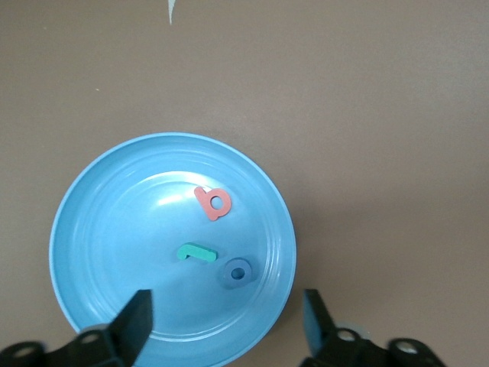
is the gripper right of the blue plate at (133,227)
Yes.
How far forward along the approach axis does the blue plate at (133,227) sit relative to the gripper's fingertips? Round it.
9 centimeters.
